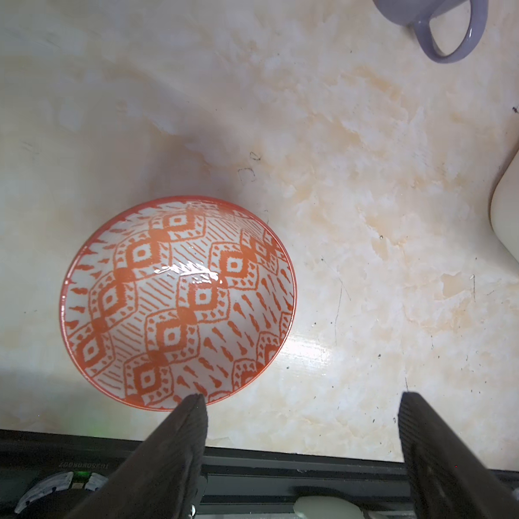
Is the lavender mug neither left of the centre nor in the exact middle of the photo?
1) yes
2) no

1

Which side edge of the image is the lavender mug not close to, left or right?
1) left
2) right

1

